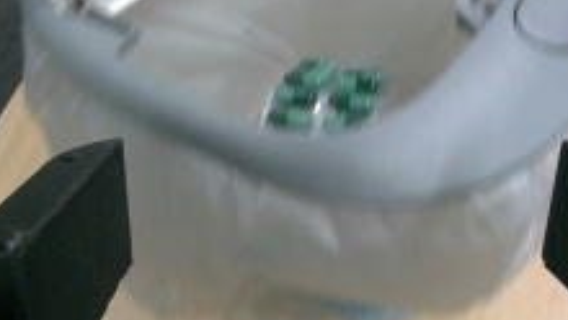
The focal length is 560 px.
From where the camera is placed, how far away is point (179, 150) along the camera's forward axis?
6.51 inches

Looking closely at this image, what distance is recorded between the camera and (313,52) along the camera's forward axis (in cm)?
29.7

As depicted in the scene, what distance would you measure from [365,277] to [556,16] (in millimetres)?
95

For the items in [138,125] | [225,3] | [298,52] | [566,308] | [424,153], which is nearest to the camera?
[424,153]

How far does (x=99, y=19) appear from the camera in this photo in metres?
0.184

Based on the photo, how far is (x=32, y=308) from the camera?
6.8 centimetres

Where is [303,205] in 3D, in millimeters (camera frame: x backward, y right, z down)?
(-154, 5, 12)

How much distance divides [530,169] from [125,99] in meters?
0.119

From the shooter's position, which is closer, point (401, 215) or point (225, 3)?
point (401, 215)

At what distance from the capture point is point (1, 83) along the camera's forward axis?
1409 millimetres

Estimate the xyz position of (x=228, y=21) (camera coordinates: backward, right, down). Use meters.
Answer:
(-0.261, -0.026, -0.065)

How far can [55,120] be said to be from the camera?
20.3cm

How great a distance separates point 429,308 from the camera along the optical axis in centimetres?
17.5

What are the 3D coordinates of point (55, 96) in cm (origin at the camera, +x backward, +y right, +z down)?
(-19.6, -8.1, -2.2)

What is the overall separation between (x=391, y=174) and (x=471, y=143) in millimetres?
23

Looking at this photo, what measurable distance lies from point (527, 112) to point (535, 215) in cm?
3.0

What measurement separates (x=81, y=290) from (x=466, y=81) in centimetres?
11.5

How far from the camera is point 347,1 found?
11.18 inches

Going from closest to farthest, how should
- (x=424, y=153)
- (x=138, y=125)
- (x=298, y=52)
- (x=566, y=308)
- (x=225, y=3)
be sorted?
1. (x=424, y=153)
2. (x=138, y=125)
3. (x=225, y=3)
4. (x=298, y=52)
5. (x=566, y=308)

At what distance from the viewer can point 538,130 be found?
150mm

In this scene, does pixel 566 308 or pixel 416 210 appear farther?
pixel 566 308

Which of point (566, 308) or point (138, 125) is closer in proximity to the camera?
point (138, 125)

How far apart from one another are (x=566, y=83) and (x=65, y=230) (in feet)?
0.451
